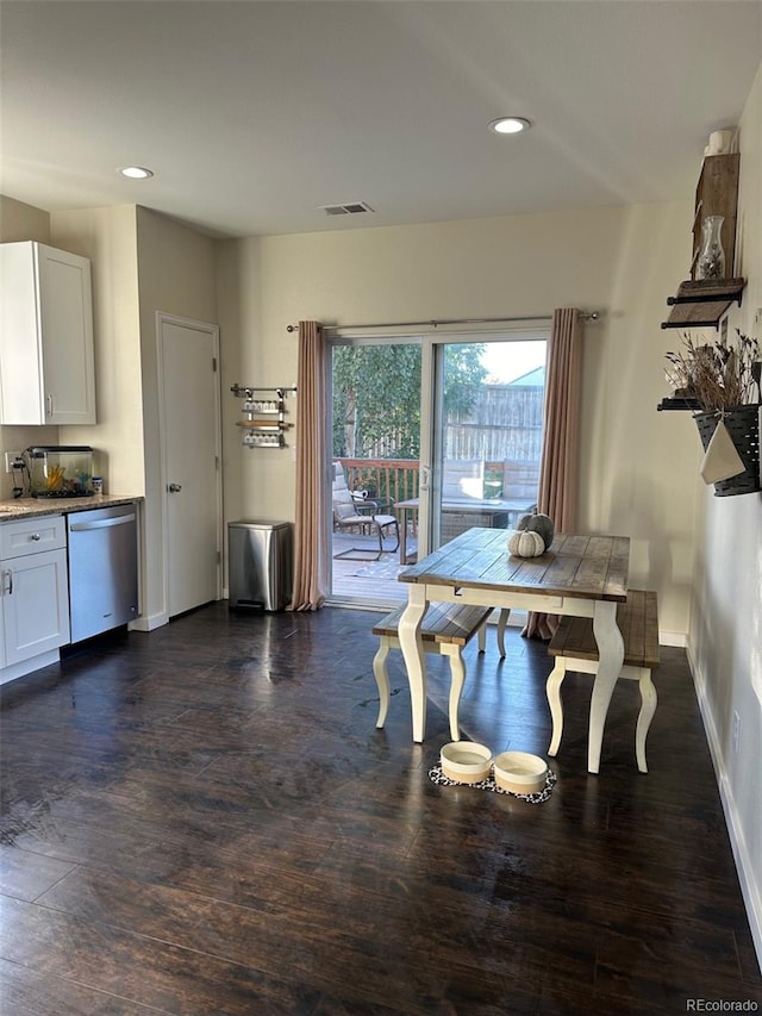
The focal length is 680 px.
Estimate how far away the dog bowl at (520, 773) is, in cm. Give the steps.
Edge pixels: (492, 772), (547, 772)
Actual size: about 21.2 cm
Size in the image = 547 - 492 = 55 px
Depth = focal length * actual size / size in the image = 680 * 21.2 / 55 = 262.1 cm
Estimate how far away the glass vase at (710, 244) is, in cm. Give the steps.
Edge pixels: (709, 216), (709, 280)
Actual size: about 26.5 cm
Size in the image = 280 - 216 = 64 px
Depth = focal length * actual size / size in the image = 680 * 26.5 / 64 = 281.6 cm
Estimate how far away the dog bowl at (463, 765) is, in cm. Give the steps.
Edge pixels: (439, 763), (492, 763)
Actual size: about 21.1 cm
Size in the image = 492 - 439 = 53 px
Depth = focal length * actual size / size in the image = 680 * 21.1 / 53 = 270.7 cm
